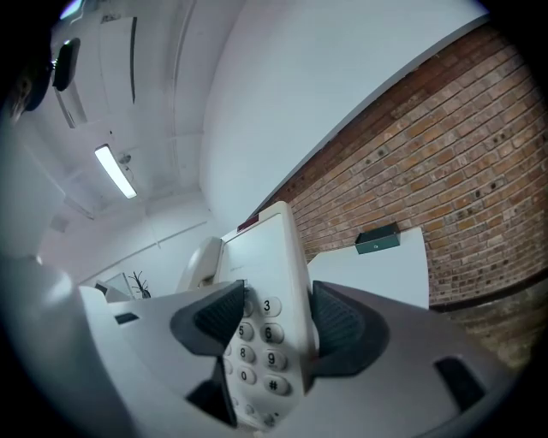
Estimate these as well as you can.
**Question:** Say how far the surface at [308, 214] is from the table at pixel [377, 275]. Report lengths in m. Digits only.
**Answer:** 0.69

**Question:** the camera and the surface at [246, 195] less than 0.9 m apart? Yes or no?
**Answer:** No

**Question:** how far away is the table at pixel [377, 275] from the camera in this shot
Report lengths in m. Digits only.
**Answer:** 0.47

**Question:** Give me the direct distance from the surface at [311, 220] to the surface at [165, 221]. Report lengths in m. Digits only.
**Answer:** 3.25

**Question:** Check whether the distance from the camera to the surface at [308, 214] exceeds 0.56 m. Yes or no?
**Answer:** Yes

